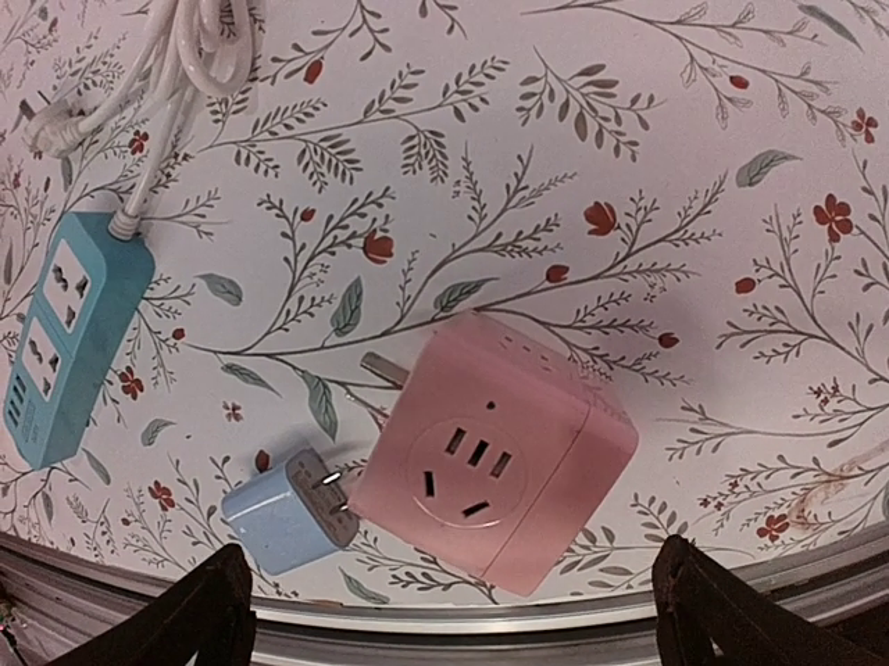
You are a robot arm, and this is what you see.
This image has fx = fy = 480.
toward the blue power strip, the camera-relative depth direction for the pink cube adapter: farther
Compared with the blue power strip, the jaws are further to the right in the image.
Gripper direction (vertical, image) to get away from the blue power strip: down.
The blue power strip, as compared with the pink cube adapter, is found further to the left in the image.
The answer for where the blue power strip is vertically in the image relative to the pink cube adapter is up.
